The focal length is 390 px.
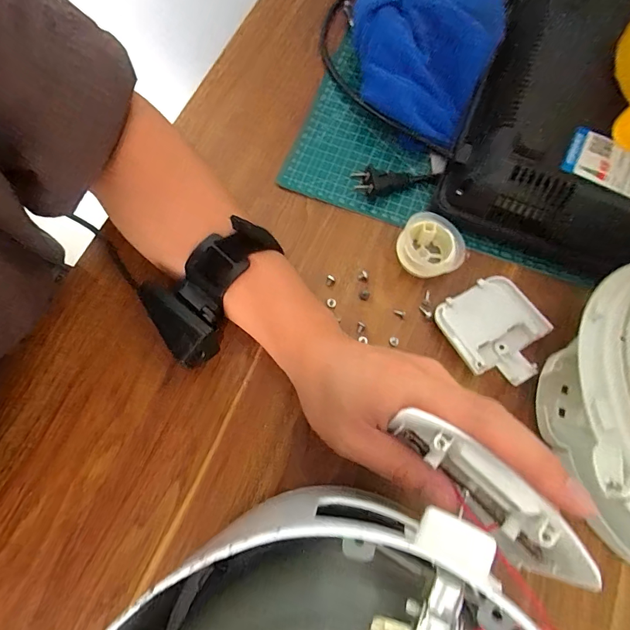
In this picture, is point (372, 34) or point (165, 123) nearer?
point (165, 123)

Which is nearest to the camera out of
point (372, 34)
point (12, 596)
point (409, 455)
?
point (409, 455)

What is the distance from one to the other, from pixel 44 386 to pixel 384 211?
0.31 meters

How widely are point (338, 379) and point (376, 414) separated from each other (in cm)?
2.9

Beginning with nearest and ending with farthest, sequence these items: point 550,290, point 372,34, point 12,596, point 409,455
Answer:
1. point 409,455
2. point 12,596
3. point 550,290
4. point 372,34

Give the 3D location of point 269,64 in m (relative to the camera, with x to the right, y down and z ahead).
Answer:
(-0.045, -0.250, 0.391)

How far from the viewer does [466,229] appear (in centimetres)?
33.3

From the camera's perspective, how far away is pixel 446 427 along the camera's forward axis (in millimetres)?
178

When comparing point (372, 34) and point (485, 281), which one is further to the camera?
point (372, 34)

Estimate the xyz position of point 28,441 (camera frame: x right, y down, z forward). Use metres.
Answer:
(-0.208, 0.092, 0.286)

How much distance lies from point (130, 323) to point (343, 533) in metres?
0.25

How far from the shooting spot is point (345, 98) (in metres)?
0.38

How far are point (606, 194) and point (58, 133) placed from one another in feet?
1.21

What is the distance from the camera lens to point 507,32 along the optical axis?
1.086 ft

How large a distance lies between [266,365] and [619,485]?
22.7 centimetres

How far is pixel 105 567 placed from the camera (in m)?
0.26

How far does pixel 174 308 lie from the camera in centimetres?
27.5

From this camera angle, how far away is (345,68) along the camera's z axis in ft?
1.25

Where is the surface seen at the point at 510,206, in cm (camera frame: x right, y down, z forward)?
(15.7, -8.7, 31.5)

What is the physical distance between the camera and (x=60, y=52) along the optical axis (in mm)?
221

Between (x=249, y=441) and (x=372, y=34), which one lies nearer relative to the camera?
(x=249, y=441)

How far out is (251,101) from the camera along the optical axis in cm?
38.8

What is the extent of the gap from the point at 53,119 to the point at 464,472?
0.947 feet
